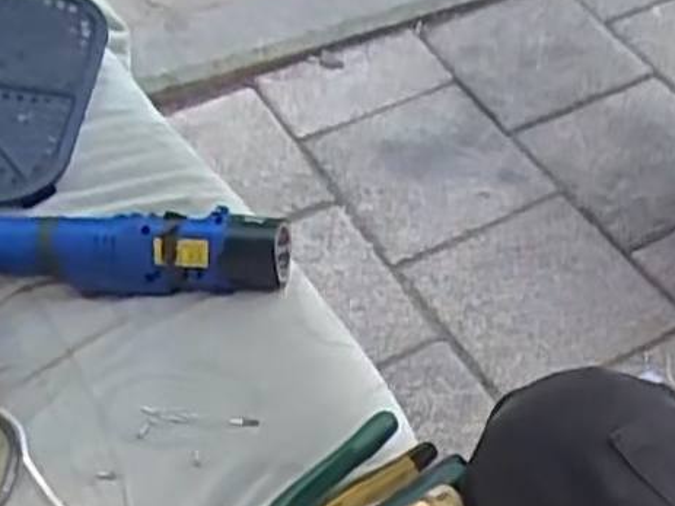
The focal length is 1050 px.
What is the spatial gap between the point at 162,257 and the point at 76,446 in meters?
0.13

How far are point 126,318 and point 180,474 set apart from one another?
127mm

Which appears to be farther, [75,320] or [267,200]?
[267,200]

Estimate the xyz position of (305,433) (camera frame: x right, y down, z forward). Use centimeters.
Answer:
(-2.0, 11.2, 64.5)

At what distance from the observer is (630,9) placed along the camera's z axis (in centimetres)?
148.4

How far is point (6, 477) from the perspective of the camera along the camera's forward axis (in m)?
0.65

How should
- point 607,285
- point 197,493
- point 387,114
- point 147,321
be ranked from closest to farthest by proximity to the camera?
point 197,493, point 147,321, point 607,285, point 387,114

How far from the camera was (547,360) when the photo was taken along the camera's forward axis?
1132 millimetres

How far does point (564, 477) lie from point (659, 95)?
1041 millimetres

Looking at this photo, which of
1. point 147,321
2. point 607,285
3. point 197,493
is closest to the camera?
point 197,493

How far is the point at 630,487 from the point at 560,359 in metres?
0.67

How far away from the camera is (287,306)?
691 millimetres

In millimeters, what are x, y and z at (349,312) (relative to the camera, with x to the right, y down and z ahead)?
(14, 67, 1165)

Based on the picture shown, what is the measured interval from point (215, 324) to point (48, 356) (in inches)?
4.78

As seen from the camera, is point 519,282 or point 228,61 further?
point 228,61

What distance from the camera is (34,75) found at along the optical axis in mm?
814

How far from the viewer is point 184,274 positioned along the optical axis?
697 mm

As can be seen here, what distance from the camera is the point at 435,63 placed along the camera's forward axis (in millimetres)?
1364

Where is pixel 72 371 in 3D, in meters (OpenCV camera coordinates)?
(-0.172, 0.078, 0.696)

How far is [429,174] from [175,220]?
62.7cm

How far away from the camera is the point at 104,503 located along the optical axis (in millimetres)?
621

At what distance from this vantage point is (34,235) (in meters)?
0.71

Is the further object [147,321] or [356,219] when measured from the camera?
[356,219]
